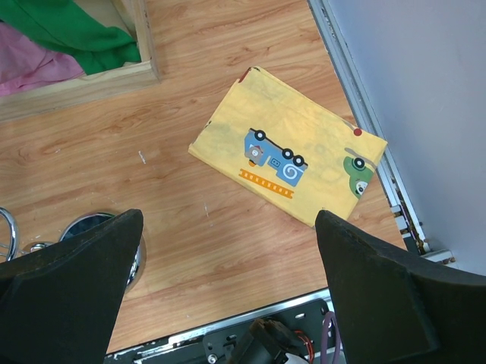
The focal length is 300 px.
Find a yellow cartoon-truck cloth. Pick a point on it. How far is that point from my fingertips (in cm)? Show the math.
Where the fingertips would meet: pixel (227, 218), depth ≈ 14.9 cm
Yellow cartoon-truck cloth: pixel (269, 138), depth ≈ 49.8 cm
Forward = object depth - fingertip depth = 49.8 - 14.9 = 34.9 cm
Right of the fingertips ≈ 5.4 cm
Down from the fingertips ≈ -8.9 cm
Straight-line distance = √(forward² + right² + down²) = √(34.9² + 5.4² + (-8.9)²) = 36.4 cm
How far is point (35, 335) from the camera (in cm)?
7.4
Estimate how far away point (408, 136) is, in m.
0.485
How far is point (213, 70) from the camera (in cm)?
54.4
